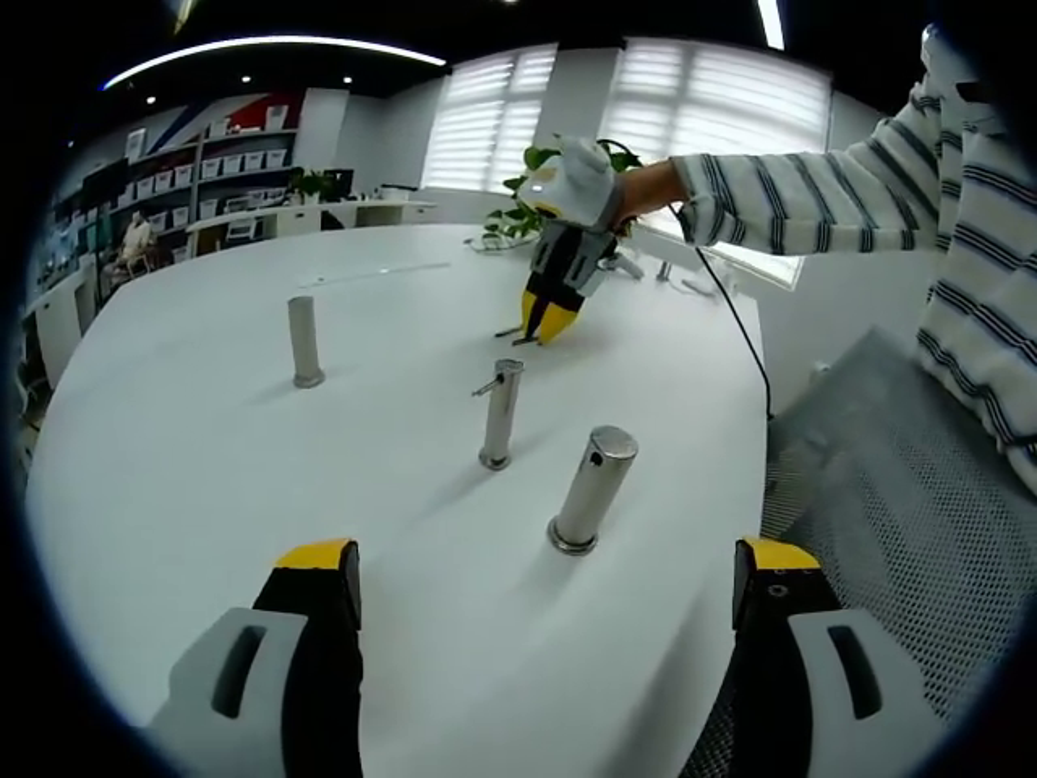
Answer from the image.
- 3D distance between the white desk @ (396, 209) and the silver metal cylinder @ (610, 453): 341.8 centimeters
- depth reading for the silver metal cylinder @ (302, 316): 18.5 centimeters
